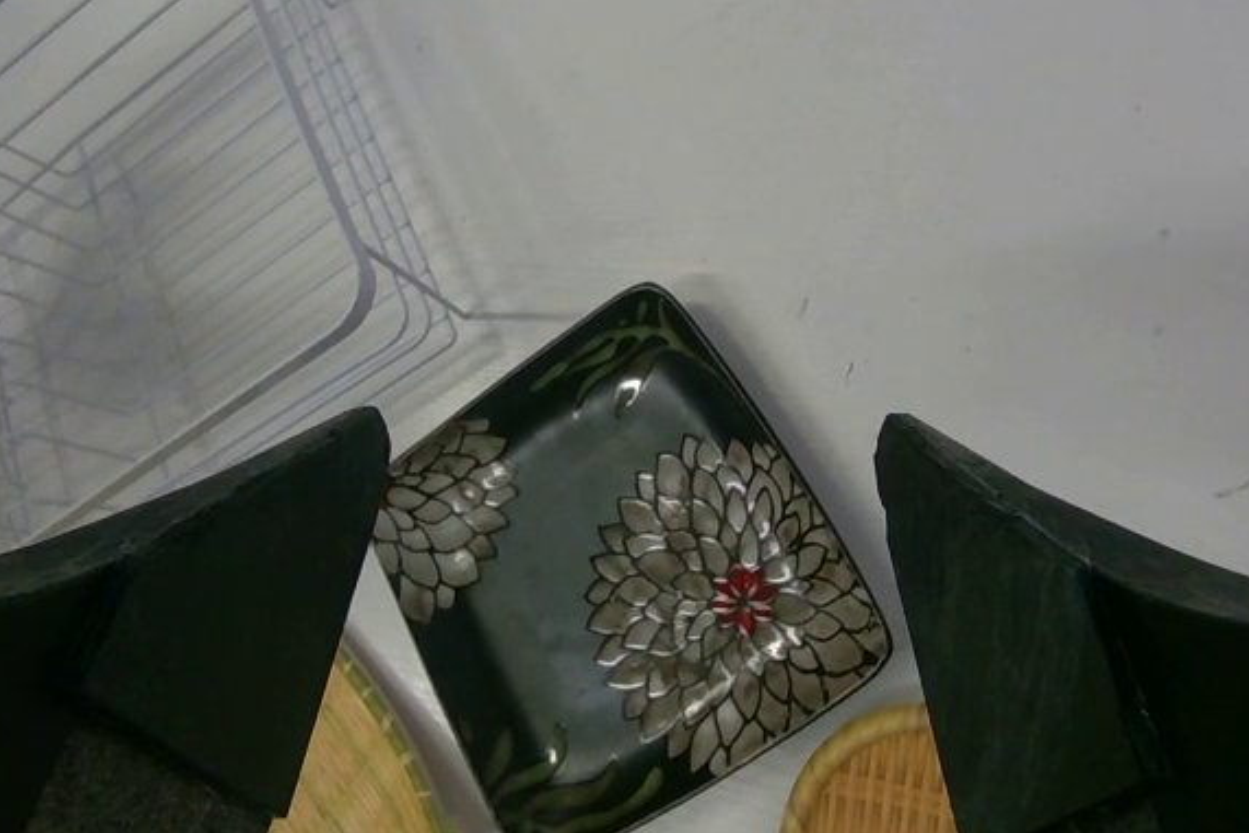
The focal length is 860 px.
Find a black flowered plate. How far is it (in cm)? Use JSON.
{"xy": [633, 595], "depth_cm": 37.6}
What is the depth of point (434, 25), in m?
0.492
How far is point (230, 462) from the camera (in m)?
0.483
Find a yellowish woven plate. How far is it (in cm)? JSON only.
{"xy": [871, 792], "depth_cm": 32.3}
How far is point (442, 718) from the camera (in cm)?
40.6
